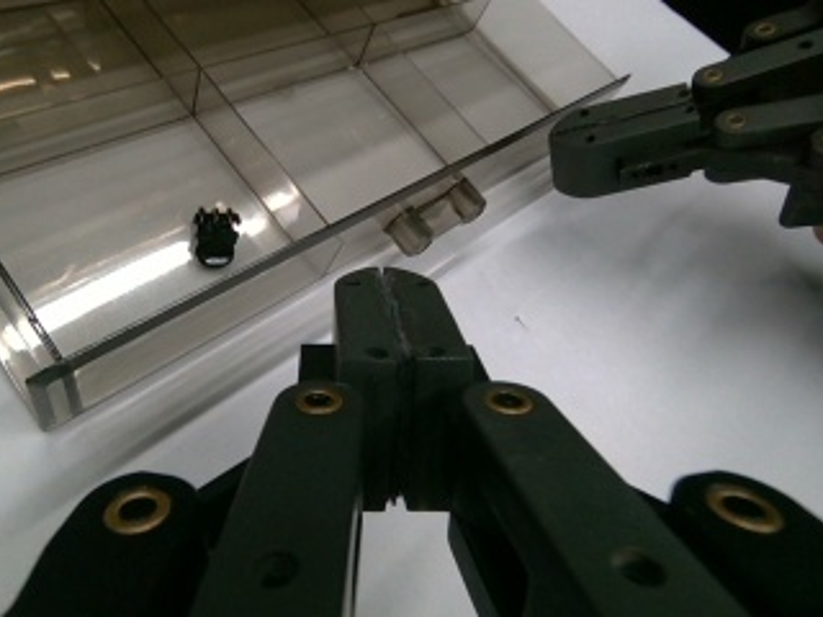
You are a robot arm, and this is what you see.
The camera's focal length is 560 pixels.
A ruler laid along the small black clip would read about 15 mm.
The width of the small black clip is 11 mm.
